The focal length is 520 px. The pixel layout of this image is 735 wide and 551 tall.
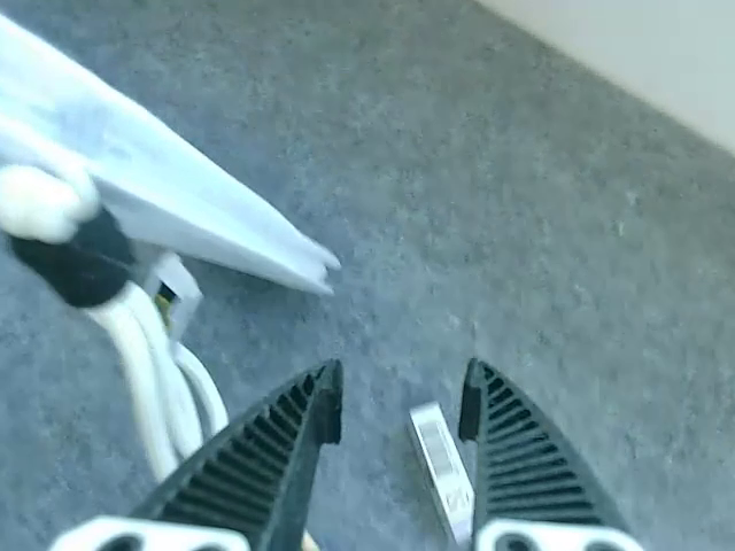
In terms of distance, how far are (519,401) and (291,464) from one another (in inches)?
1.92

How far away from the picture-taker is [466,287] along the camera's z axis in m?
0.303

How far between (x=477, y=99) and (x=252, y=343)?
24.5 centimetres

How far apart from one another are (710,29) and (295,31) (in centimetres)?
29.4

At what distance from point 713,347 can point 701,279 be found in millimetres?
46

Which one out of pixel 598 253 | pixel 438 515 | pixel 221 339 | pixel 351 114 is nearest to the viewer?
pixel 438 515

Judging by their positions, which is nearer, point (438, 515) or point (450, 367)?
point (438, 515)

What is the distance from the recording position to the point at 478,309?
0.974 feet

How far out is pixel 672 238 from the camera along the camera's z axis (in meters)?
0.337

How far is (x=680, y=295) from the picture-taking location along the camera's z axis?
0.316 m

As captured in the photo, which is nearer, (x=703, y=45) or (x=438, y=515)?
(x=438, y=515)

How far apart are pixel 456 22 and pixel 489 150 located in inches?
5.54

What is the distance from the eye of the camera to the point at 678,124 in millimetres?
391

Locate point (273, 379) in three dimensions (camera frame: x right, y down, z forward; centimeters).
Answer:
(-5.5, 5.3, 26.6)

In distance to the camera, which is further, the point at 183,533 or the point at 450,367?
the point at 450,367

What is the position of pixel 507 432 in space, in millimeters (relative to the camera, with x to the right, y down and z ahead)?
(24, 30, 99)

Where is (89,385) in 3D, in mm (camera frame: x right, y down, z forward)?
(-144, 54, 256)

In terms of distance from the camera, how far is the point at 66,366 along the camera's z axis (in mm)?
260

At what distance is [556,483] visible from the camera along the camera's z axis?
87 millimetres

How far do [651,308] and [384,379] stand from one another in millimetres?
168

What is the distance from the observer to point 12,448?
23.9 cm

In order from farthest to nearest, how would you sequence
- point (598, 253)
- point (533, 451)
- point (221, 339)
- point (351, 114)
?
point (351, 114) → point (598, 253) → point (221, 339) → point (533, 451)

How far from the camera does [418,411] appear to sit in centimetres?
24.9
